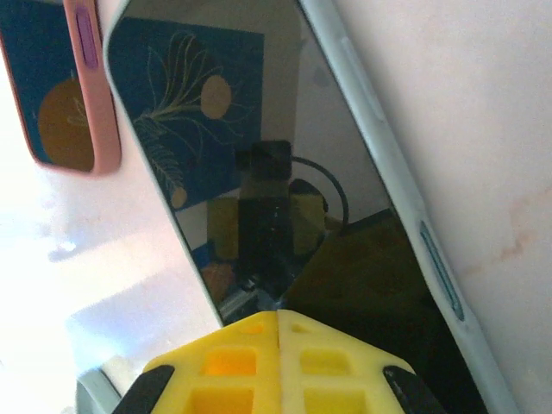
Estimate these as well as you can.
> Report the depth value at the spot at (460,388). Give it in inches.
The camera is 3 in from the spot at (460,388).
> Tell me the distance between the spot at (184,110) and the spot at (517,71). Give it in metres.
Somewhere around 0.08 m.
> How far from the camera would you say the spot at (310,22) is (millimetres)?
Roughly 71 mm from the viewpoint.
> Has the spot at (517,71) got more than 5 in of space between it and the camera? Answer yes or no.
no
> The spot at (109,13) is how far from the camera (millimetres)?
It's about 120 mm away.
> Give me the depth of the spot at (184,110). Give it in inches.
Maybe 4 in.
